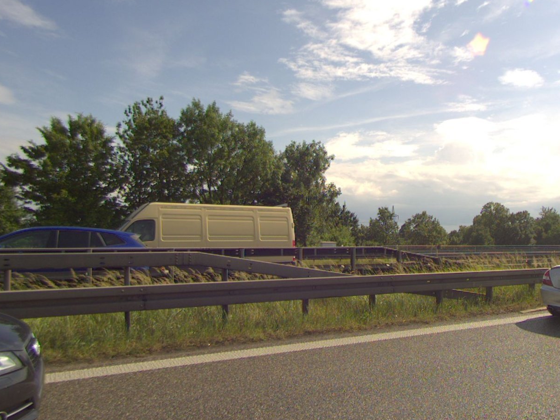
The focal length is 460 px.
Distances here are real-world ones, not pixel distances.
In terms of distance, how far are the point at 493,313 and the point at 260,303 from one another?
4198mm

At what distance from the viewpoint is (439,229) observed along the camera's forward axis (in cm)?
7434

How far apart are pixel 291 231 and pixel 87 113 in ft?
64.0

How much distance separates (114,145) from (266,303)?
26.2 metres

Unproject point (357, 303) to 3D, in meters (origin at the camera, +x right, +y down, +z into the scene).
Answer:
(1.41, 1.64, 8.14)

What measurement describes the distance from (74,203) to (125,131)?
7.67 m

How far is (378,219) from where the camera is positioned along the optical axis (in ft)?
255

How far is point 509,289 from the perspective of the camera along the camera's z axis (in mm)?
9058

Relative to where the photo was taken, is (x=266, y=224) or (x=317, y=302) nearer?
(x=317, y=302)

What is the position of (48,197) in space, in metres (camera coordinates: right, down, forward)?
(-13.99, -0.70, 29.37)

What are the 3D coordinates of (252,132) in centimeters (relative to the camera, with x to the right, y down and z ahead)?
(-173, -492, 3057)

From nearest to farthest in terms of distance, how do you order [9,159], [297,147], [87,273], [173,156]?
[87,273], [9,159], [173,156], [297,147]

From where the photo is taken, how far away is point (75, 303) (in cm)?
562

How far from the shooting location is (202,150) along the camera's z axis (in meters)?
28.7

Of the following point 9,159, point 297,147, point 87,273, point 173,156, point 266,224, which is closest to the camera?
point 87,273

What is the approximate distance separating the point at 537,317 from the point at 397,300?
2.36 metres

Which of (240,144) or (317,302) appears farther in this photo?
(240,144)

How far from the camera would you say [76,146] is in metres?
28.2

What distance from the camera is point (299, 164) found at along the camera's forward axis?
113 ft

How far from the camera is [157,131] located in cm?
3042

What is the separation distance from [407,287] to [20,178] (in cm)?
2816

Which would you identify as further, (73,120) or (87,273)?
(73,120)

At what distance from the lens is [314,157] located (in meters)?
34.6
